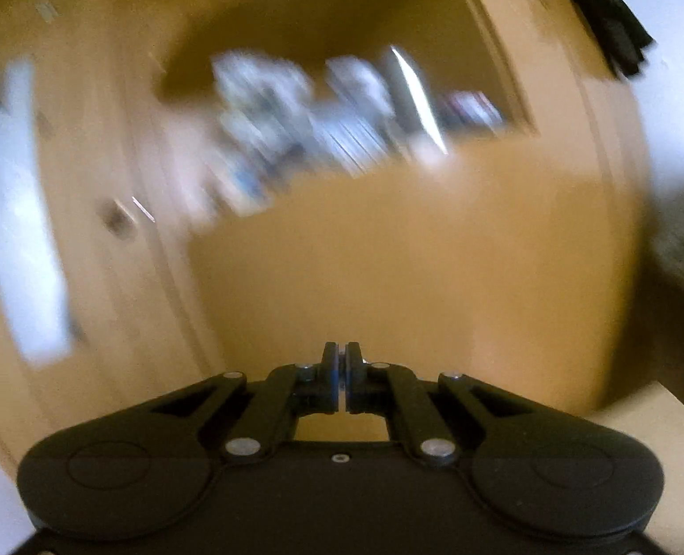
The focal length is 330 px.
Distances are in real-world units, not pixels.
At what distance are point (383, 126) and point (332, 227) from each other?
0.592ft

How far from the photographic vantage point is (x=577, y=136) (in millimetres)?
571

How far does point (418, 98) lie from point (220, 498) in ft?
1.590

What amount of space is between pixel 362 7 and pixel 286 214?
485 millimetres

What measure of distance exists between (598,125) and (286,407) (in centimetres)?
106.5

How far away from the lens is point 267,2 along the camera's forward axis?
0.421m

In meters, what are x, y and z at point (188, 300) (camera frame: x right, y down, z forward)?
(-0.363, 0.055, 0.720)

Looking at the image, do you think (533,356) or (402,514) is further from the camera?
(533,356)

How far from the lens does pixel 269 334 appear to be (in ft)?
1.835

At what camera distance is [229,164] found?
60.1 cm

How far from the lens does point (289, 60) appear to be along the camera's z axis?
66.9 cm

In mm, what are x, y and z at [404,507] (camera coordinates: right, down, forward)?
(10, 39, 45)

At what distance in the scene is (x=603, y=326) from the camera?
702 mm

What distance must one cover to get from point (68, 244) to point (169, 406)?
77.6 centimetres

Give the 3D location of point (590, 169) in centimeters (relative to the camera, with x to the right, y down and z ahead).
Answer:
(60.9, -26.2, 60.7)

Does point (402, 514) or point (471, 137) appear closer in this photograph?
point (402, 514)

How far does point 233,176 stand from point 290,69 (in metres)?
0.276

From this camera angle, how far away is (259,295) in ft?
1.793

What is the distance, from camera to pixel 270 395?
0.258ft

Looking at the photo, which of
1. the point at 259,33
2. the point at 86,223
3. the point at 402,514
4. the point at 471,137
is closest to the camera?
the point at 402,514

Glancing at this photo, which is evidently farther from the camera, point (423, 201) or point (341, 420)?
point (341, 420)

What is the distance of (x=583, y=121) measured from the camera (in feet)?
1.957

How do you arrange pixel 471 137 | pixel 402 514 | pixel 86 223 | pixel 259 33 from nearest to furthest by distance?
pixel 402 514, pixel 471 137, pixel 259 33, pixel 86 223
